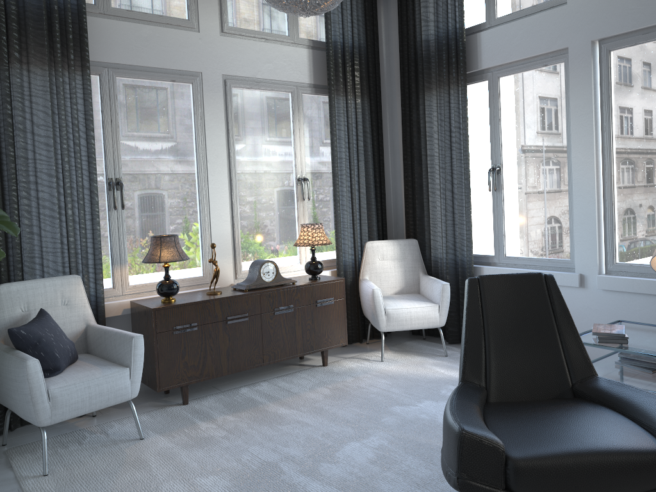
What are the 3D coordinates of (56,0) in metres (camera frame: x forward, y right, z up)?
(3.21, -1.54, 1.26)

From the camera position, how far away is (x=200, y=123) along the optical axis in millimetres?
3884

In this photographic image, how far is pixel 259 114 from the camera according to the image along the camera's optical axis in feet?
13.8

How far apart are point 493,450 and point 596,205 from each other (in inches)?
92.8

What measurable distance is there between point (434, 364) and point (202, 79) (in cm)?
253

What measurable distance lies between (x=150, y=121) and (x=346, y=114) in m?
1.56

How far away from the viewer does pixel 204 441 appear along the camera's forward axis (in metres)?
2.81

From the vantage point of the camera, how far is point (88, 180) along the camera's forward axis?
335 cm

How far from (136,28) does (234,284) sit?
1.81m

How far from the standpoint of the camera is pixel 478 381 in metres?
2.26

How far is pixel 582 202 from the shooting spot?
12.1 feet

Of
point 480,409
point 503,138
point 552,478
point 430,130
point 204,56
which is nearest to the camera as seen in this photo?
point 552,478

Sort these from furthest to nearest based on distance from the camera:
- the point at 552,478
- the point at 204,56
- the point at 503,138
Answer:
the point at 503,138 → the point at 204,56 → the point at 552,478

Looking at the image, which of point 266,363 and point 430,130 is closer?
point 266,363

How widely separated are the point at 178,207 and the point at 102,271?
0.68 meters

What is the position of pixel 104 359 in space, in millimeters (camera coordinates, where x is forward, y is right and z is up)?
(3027, -1190, -724)

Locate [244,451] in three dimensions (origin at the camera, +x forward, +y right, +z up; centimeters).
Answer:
(268, -39, -107)

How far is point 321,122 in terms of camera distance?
455cm

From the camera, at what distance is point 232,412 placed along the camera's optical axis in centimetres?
319

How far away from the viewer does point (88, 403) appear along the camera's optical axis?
2.69m

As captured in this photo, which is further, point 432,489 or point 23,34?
point 23,34

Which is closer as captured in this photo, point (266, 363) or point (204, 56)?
point (266, 363)

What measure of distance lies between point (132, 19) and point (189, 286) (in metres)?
1.77
